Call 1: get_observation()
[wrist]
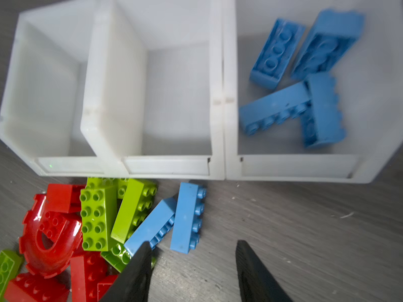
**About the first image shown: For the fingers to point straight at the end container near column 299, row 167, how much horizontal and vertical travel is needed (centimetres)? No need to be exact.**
Approximately 9cm right and 1cm up.

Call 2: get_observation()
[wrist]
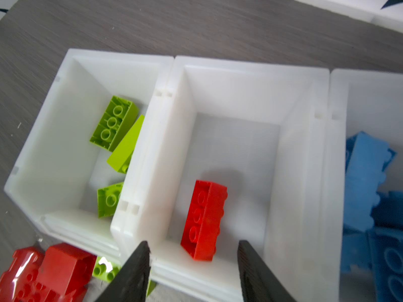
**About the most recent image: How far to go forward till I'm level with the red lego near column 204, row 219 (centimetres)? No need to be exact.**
5cm or so.

